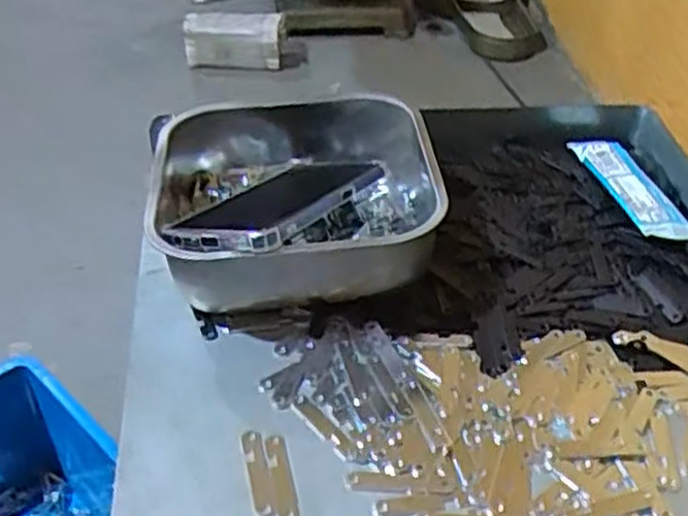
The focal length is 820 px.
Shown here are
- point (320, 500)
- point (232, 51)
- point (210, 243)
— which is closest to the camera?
point (320, 500)

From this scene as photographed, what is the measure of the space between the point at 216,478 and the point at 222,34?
81.10 inches

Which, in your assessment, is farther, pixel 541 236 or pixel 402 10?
pixel 402 10

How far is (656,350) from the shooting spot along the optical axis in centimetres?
48.4

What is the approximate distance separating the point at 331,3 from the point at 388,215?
6.267 feet

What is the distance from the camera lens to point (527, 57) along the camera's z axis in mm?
2452

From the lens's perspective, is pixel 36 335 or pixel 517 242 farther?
pixel 36 335

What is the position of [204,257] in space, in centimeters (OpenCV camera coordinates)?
(-7.7, 0.0, 45.7)

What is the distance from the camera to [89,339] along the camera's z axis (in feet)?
5.69

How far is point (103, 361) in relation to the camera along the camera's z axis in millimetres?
1732

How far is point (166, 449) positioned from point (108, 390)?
1.39 metres

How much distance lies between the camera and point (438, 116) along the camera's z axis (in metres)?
0.64

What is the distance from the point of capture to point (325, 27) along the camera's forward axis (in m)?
2.40

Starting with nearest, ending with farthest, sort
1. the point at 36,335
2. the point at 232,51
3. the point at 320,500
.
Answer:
the point at 320,500 < the point at 36,335 < the point at 232,51

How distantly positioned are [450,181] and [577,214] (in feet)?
0.31

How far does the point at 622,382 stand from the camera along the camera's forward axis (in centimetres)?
46.9

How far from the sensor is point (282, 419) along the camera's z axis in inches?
17.60

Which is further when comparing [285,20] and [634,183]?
[285,20]

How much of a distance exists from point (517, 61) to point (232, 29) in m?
0.85

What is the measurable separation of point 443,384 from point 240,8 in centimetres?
205.4

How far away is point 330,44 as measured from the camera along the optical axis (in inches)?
96.75

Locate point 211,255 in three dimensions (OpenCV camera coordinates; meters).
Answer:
(-0.073, -0.001, 0.459)

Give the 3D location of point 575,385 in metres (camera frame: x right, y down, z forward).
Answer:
(0.131, 0.072, 0.463)
